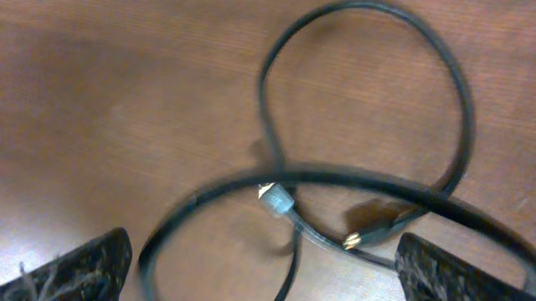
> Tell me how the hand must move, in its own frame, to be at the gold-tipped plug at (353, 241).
right by 5.7 cm, down by 5.8 cm, forward by 6.6 cm
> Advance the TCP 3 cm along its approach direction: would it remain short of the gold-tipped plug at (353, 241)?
yep
